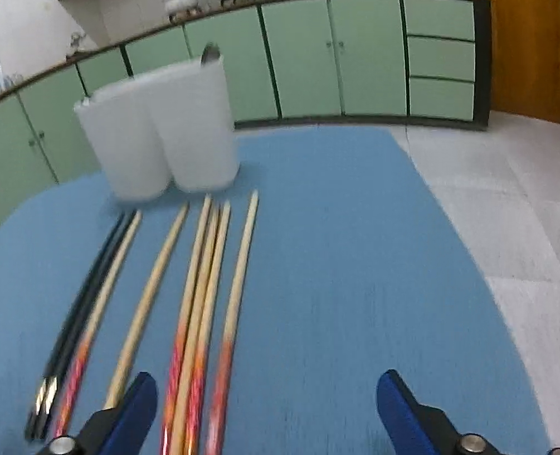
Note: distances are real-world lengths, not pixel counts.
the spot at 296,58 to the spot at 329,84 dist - 0.22 m.
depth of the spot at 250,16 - 1.59 m.
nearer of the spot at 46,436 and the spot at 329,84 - The spot at 46,436.
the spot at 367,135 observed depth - 0.39 m.
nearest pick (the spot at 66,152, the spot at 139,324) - The spot at 139,324.
